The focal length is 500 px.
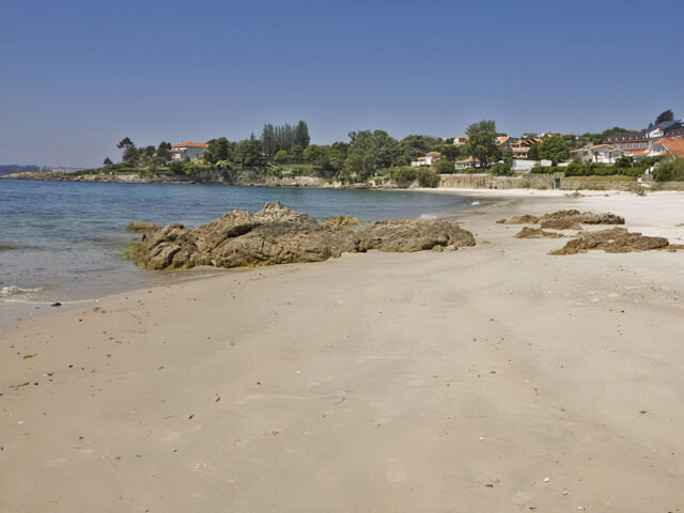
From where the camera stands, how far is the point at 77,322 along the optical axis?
7309 mm

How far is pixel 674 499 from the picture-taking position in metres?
2.98

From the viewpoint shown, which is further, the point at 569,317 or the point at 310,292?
the point at 310,292

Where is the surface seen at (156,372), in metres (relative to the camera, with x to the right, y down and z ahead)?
(-1.92, 1.20, 5.15)

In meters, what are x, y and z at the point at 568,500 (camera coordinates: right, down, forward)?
(1.35, 1.46, 2.99)

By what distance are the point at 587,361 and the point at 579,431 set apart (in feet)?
5.00

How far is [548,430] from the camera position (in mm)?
3818

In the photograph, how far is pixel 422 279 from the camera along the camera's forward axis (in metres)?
9.59

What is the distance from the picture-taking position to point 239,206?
146ft

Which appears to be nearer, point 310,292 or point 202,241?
point 310,292

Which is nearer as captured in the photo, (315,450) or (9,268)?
(315,450)

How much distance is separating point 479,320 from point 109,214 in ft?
98.6

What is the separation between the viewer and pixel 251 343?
6023 mm

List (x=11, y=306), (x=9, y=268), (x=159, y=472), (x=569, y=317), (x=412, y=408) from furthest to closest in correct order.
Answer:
(x=9, y=268) → (x=11, y=306) → (x=569, y=317) → (x=412, y=408) → (x=159, y=472)

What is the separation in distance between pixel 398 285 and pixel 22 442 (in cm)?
638

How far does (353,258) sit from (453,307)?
6.48 m

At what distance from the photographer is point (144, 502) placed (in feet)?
9.98

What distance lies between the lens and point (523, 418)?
13.1 ft

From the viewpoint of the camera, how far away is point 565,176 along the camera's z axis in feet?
245

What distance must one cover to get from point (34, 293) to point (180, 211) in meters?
28.3

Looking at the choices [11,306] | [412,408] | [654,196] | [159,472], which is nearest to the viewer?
[159,472]

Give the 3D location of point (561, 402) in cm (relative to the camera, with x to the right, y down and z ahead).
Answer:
(188, 125, 428)

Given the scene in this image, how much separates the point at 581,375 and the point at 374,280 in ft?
17.3
